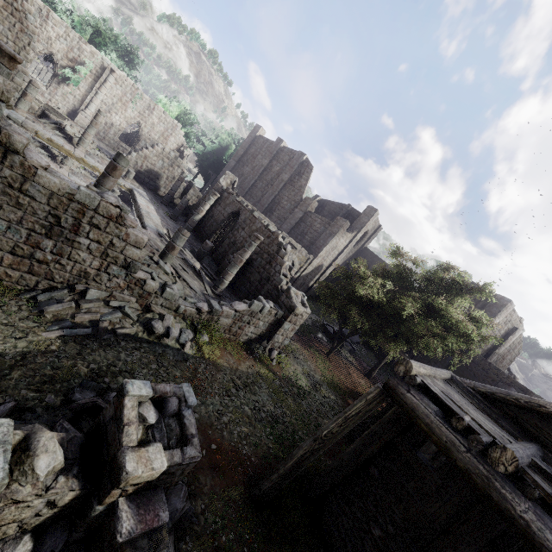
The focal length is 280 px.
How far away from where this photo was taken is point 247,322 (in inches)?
525

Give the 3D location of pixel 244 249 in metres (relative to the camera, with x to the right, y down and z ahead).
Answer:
(-1.67, -1.40, 14.64)

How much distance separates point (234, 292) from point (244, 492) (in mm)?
11648

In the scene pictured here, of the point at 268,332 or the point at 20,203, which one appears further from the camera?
the point at 268,332

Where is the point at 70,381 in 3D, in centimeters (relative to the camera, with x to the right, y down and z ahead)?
(-493, 253, 661)

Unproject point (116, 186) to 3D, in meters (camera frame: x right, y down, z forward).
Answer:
(-11.34, -6.36, 19.67)

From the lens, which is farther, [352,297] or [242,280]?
[352,297]

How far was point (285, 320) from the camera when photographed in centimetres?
1420

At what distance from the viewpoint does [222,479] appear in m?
7.05

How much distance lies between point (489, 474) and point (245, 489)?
562 cm

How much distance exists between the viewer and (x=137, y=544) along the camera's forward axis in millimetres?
3916

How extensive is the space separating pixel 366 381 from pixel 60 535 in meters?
21.8

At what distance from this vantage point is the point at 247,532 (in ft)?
21.0

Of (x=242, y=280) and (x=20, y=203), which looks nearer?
(x=20, y=203)

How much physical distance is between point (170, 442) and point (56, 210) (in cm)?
660

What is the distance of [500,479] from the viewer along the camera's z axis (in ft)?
15.3

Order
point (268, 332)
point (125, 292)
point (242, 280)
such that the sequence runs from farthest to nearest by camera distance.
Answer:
point (242, 280), point (268, 332), point (125, 292)

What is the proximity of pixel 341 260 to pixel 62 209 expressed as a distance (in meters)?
32.5

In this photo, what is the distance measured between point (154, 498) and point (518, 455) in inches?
241

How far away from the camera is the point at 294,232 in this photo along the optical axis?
1297 inches

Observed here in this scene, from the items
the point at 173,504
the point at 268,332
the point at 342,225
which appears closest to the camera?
the point at 173,504

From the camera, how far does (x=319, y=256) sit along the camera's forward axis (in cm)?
3088

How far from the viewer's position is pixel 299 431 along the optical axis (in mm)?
10969
